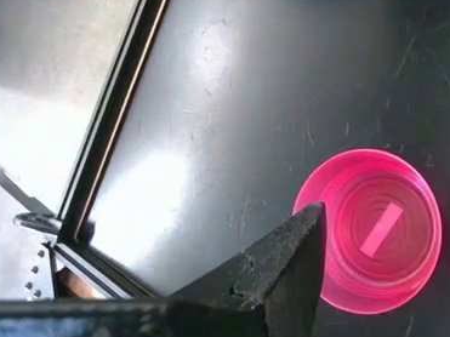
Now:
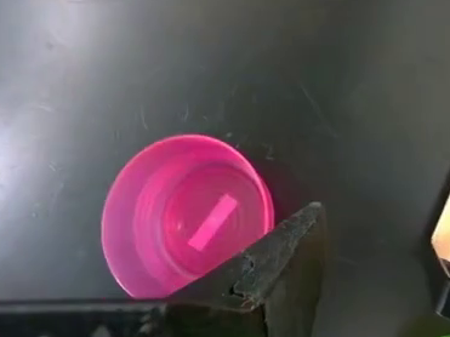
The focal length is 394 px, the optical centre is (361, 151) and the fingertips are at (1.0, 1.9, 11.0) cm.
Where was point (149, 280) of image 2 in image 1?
[337, 287]
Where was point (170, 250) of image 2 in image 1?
[345, 256]
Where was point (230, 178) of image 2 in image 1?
[395, 185]
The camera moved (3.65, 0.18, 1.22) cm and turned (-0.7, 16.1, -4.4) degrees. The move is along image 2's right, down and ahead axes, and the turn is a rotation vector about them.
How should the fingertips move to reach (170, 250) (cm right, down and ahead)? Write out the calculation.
In image 1: (345, 256)
Lens distortion: small
Without the rotation = (345, 256) rotated by (0.7, -16.1, 4.4) degrees = (222, 251)
Parallax in x = 222 − 170 = 52 px
Pixels from centre = 222 − 361 = -139 px
Depth = (focal length × move right − pixels from centre × move ahead) / parallax = (394 × 3.65 − (-139) × 1.22) / 52 = (1438.1 − (-169.58)) / 52 = 1607.68 / 52 = 30.9 cm
Right of the camera = (x − centre x) × depth / focal length = (170 − 361) × 30.9 / 394 = -15.0 cm
Down from the camera = (y − centre y) × depth / focal length = (250 − 151) × 30.9 / 394 = 7.8 cm
Offset = (right, down, depth) − fingertips = (-15.0, 7.8, 30.9) − (1.0, 1.9, 11.0) = (-16.0, 5.9, 19.9) cm
Would the fingertips close on that exact spot? no
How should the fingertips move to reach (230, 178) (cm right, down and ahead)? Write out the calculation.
In image 1: (395, 185)
Lens distortion: small
Without the rotation = (395, 185) rotated by (0.7, -16.1, 4.4) degrees = (281, 179)
Parallax in x = 281 − 230 = 51 px
Pixels from centre = 281 − 361 = -80 px
Depth = (focal length × move right − pixels from centre × move ahead) / parallax = (394 × 3.65 − (-80) × 1.22) / 51 = (1438.1 − (-97.6)) / 51 = 1535.7 / 51 = 30.1 cm
Right of the camera = (x − centre x) × depth / focal length = (230 − 361) × 30.1 / 394 = -10.0 cm
Down from the camera = (y − centre y) × depth / focal length = (178 − 151) × 30.1 / 394 = 2.1 cm
Offset = (right, down, depth) − fingertips = (-10.0, 2.1, 30.1) − (1.0, 1.9, 11.0) = (-11.0, 0.2, 19.1) cm
Would the fingertips close on that exact spot? no
